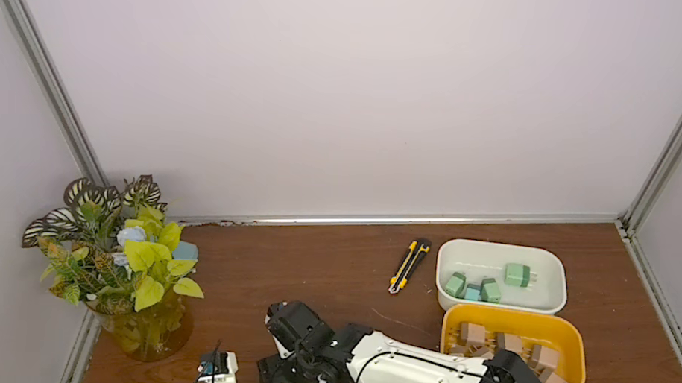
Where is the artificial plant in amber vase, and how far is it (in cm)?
(132, 263), 81.9 cm
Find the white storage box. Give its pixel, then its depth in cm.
(493, 274), 111.1 cm
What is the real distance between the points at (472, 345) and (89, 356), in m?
0.723
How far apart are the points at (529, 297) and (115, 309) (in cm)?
77.0
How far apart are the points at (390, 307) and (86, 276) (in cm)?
55.7
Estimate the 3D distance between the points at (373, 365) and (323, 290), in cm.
44.8
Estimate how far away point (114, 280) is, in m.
0.894
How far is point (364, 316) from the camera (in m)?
1.075
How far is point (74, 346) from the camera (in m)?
1.092
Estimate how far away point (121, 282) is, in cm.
90.1
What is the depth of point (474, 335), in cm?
100.5
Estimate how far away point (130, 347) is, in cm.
100.8
